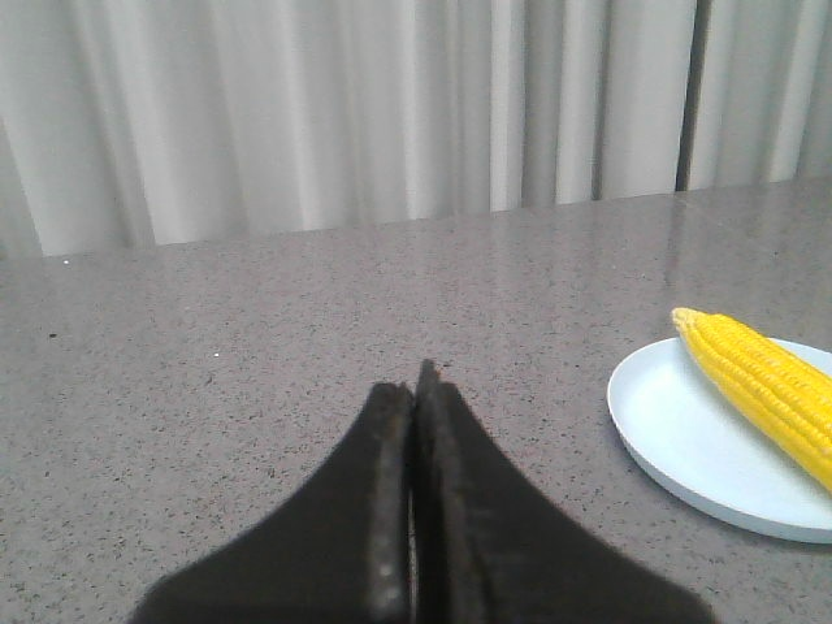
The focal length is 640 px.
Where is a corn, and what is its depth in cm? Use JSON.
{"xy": [778, 390], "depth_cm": 37.0}
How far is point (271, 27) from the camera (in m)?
0.699
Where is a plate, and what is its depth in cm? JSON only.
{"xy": [680, 429], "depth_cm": 40.4}
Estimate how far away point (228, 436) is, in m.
0.430
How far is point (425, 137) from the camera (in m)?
0.768
